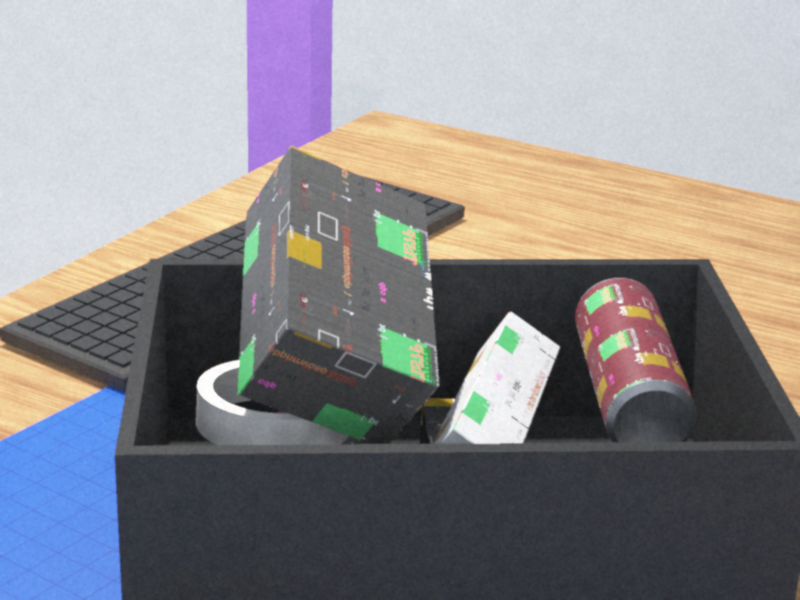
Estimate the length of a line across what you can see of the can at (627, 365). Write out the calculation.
Real size: about 5.2 cm
Edge pixels: (591, 376), (674, 352)
Apparent size = sqrt((674 - 591)^2 + (376 - 352)^2) = 86 px
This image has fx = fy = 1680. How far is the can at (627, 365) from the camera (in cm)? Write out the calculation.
Depth = focal length * real size / apparent size = 1680 * 5.2 / 86 = 101.6 cm
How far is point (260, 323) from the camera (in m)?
0.958
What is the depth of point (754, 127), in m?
3.990
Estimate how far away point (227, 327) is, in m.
1.137
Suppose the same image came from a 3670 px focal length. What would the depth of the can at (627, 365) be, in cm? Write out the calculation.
Depth = focal length * real size / apparent size = 3670 * 5.2 / 86 = 221.9 cm
